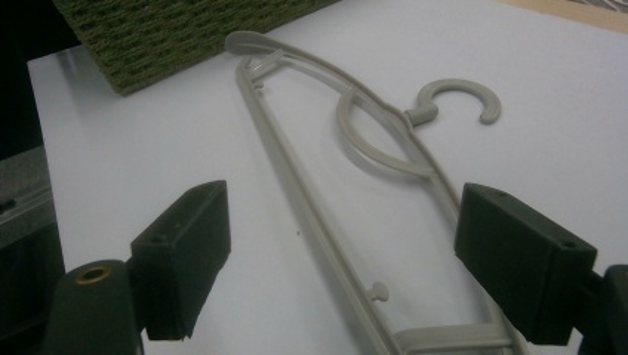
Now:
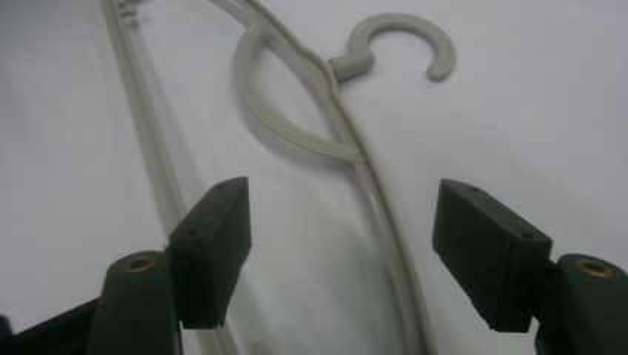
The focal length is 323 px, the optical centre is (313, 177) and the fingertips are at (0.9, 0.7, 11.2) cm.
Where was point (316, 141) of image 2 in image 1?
[400, 163]
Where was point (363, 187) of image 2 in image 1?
[439, 195]
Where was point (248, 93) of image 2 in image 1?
[348, 133]
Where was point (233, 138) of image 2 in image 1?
[338, 164]
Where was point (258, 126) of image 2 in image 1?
[355, 155]
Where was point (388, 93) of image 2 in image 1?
[450, 133]
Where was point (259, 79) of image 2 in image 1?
[353, 125]
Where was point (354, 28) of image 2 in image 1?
[421, 90]
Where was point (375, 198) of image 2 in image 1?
[449, 202]
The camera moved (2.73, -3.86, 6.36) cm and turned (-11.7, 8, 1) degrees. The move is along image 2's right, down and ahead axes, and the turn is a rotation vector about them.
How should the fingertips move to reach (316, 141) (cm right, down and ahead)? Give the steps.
Same point in image 1: (400, 163)
Lens distortion: small
Without the rotation = (400, 163) rotated by (11.7, -8, -1) degrees = (354, 95)
Parallax in y = 95 - 141 = -46 px
Pixels from centre = 95 - 177 = -82 px
Depth = (focal length * move down - pixels from centre * move ahead) / parallax = (323 * (-3.86) - (-82) * 6.36) / (-46) = (-1246.78 - (-521.52)) / (-46) = -725.26 / (-46) = 15.8 cm
Right of the camera = (x - centre x) * depth / focal length = (316 - 313) * 15.8 / 323 = 0.1 cm
Down from the camera = (y - centre y) * depth / focal length = (141 - 177) * 15.8 / 323 = -1.8 cm
From the fingertips = (right, down, depth) - fingertips = (0.1, -1.8, 15.8) - (0.9, 0.7, 11.2) = (-0.8, -2.5, 4.6) cm
Is that point where the fingertips would close? no
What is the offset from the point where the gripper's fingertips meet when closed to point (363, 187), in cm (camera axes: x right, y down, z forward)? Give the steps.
Same point in image 1: (439, 195)
Lens distortion: small
Without the rotation = (439, 195) rotated by (11.7, -8, -1) degrees = (390, 127)
Parallax in y = 127 - 187 = -60 px
Pixels from centre = 127 - 177 = -50 px
Depth = (focal length * move down - pixels from centre * move ahead) / parallax = (323 * (-3.86) - (-50) * 6.36) / (-60) = (-1246.78 - (-318)) / (-60) = -928.78 / (-60) = 15.5 cm
Right of the camera = (x - centre x) * depth / focal length = (363 - 313) * 15.5 / 323 = 2.4 cm
Down from the camera = (y - centre y) * depth / focal length = (187 - 177) * 15.5 / 323 = 0.5 cm
From the fingertips = (right, down, depth) - fingertips = (2.4, 0.5, 15.5) - (0.9, 0.7, 11.2) = (1.5, -0.2, 4.3) cm
Is that point where the fingertips would close? no
